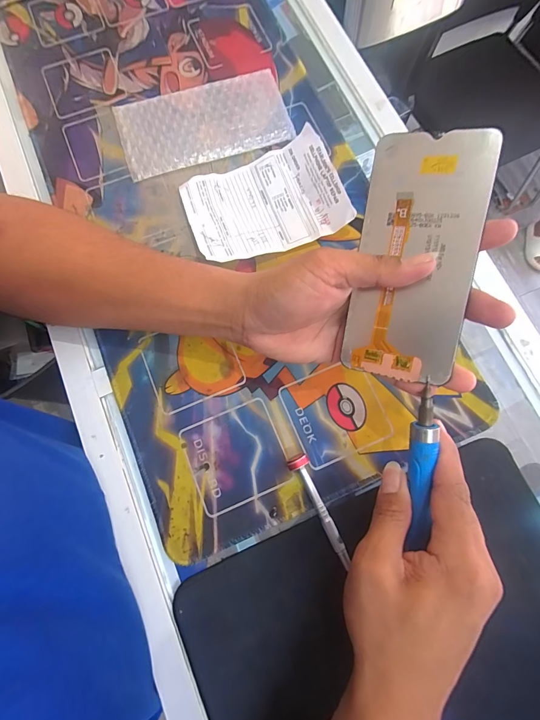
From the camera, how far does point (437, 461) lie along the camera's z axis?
9.00 inches

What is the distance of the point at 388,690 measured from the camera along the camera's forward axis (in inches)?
7.61

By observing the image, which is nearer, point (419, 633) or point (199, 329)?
point (419, 633)

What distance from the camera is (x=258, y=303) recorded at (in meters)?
0.238

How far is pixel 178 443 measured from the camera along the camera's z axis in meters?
0.297

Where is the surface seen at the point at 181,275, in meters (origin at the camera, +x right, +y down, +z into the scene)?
(-0.065, -0.063, 0.261)

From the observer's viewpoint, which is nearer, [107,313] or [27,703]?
[27,703]

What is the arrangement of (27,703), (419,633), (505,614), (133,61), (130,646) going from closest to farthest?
(27,703) → (419,633) → (130,646) → (505,614) → (133,61)

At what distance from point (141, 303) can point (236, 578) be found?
0.733 feet

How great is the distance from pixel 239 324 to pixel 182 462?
0.127m

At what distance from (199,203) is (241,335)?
0.526 feet

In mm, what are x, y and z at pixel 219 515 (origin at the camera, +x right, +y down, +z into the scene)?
(-40, 125, 284)

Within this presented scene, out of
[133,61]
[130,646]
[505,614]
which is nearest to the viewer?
[130,646]

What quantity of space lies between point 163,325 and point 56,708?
0.220m

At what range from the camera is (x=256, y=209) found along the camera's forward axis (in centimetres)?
34.8

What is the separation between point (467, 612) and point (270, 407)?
18.3cm

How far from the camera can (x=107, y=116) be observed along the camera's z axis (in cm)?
37.2

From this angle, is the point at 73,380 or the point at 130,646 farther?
the point at 73,380

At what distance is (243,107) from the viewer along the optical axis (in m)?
0.365

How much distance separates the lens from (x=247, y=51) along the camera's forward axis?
0.393 m

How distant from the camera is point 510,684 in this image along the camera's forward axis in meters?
0.266

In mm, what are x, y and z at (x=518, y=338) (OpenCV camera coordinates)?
(228, -20, 324)

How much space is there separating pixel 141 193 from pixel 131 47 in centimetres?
18.9
